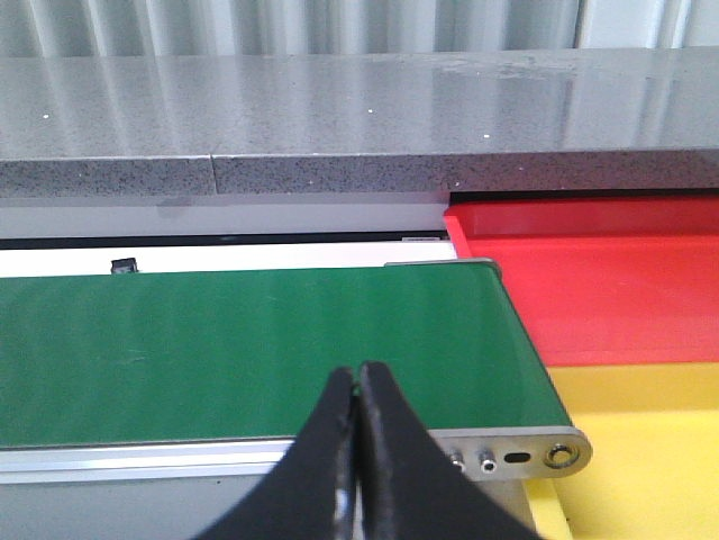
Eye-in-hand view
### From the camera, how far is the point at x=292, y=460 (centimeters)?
7.8cm

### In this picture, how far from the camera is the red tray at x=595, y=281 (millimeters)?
478mm

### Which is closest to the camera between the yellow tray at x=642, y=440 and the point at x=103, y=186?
the yellow tray at x=642, y=440

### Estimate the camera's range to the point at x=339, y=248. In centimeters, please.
54.8cm

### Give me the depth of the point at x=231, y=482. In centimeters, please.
25.4cm

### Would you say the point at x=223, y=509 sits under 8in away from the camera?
no

